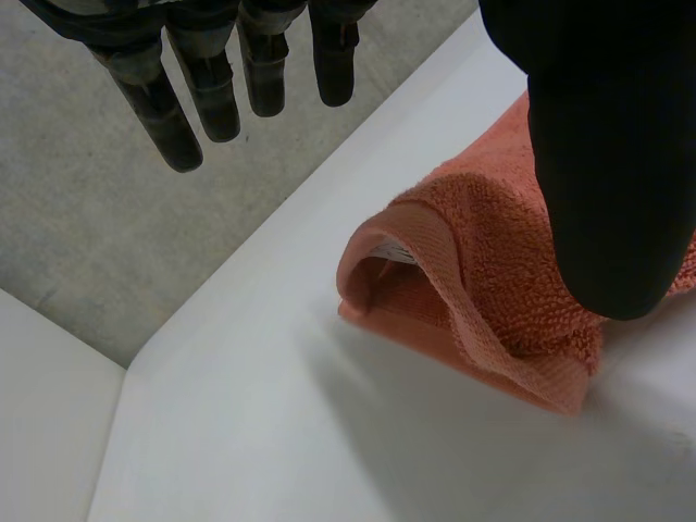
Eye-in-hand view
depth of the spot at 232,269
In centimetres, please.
56.8

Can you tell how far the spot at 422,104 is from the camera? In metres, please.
0.513

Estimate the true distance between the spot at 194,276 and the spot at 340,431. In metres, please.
0.465

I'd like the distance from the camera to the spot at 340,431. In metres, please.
0.213

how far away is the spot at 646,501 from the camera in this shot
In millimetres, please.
113

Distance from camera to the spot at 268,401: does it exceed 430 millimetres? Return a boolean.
false

